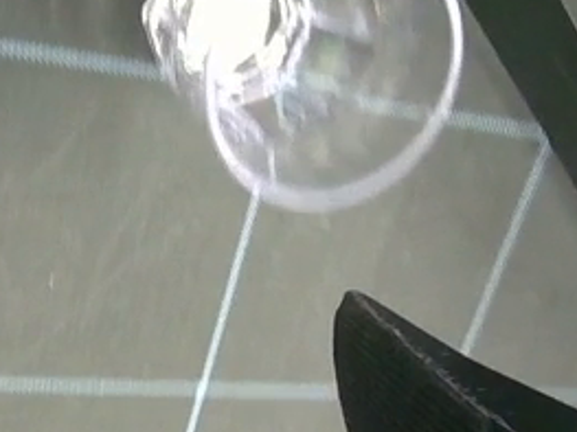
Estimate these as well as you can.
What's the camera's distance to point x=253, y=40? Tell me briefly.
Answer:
Along the camera's viewing axis, point x=253, y=40 is 25.7 cm out.
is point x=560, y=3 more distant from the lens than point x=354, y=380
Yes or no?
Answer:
Yes.
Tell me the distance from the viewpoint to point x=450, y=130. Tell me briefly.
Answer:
The estimated depth of point x=450, y=130 from the camera is 30.6 cm.
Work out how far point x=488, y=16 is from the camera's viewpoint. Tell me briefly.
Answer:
From the lens, point x=488, y=16 is about 25.9 cm away.
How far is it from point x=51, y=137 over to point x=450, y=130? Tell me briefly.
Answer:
Straight-line distance, point x=51, y=137 to point x=450, y=130: 13.8 cm.
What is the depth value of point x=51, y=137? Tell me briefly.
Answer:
Measured from the camera, point x=51, y=137 is 24.4 cm away.
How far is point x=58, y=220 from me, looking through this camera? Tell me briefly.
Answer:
In this image, the depth of point x=58, y=220 is roughly 25.5 cm.
